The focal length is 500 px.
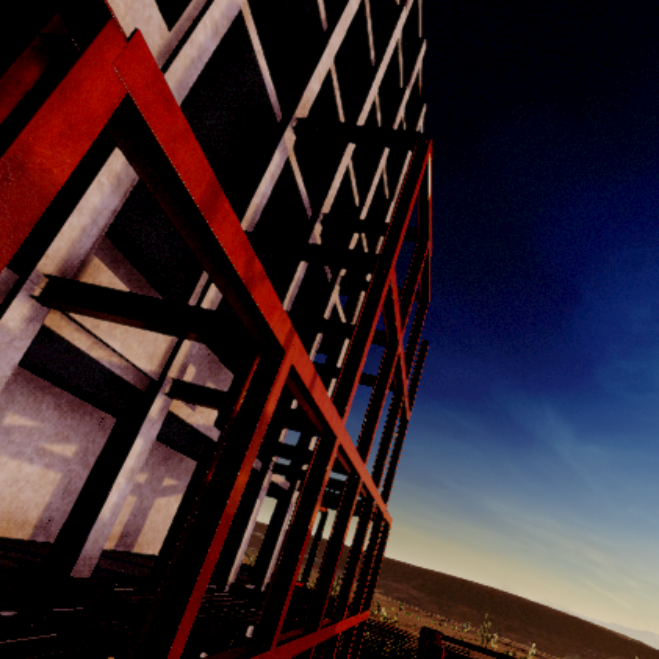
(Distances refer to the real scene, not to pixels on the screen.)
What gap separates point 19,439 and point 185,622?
32.6ft

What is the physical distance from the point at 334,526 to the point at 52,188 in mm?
11876

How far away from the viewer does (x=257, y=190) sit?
12962 mm

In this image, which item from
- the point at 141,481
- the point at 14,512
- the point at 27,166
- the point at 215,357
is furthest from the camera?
the point at 215,357

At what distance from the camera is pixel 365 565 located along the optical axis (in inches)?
774

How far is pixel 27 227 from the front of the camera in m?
2.65

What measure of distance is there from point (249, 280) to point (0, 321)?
4.17 m

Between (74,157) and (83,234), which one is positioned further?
(83,234)

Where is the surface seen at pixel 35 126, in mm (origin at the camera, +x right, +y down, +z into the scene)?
(-1412, -985, 2580)

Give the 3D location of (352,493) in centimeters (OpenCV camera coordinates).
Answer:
(66, 437, 1325)

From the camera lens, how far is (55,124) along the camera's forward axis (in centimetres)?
268

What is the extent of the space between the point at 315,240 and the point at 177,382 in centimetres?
820

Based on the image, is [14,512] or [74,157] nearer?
[74,157]

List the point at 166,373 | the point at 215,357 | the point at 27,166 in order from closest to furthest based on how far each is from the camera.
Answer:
the point at 27,166 → the point at 166,373 → the point at 215,357

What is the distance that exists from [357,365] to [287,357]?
14.3ft

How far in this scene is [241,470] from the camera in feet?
18.9

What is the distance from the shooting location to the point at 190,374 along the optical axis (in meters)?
19.7

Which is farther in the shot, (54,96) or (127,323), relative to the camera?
(127,323)

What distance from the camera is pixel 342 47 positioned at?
799 inches

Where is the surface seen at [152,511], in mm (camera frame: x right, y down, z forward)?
(-6470, 6739, 19164)

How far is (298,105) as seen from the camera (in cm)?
1417

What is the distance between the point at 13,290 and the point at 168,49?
16.5ft

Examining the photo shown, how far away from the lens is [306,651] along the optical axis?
465 inches
